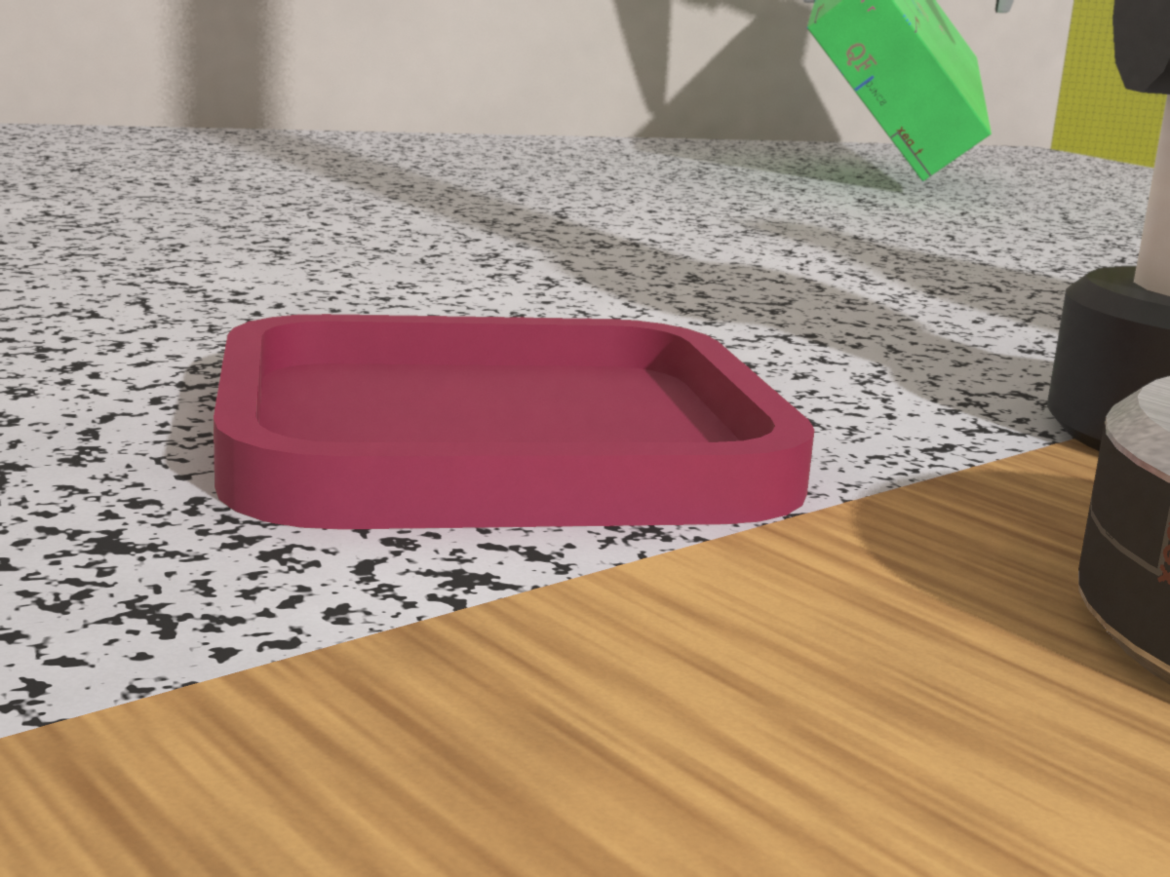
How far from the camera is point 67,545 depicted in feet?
0.758

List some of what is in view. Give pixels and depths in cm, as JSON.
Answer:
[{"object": "tray", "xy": [498, 402], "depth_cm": 31.4}]

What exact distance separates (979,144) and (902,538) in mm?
843

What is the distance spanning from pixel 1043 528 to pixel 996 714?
0.264ft

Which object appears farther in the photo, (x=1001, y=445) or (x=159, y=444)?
(x=1001, y=445)

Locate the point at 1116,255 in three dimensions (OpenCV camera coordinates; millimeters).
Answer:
(217, -75, 584)

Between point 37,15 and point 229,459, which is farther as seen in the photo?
point 37,15

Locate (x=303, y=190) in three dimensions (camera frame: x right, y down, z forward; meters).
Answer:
(-0.122, -0.107, 0.618)

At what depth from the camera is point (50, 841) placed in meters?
0.153

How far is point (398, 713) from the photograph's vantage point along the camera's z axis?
184mm

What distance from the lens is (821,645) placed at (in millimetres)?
212

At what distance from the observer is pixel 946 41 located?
0.769 meters

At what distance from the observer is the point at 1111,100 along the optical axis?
10.681 feet

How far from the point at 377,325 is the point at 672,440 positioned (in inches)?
3.26

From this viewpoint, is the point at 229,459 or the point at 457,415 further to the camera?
the point at 457,415

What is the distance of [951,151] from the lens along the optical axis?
713mm

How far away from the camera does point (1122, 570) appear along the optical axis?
8.24 inches

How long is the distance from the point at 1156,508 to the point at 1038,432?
0.130 metres
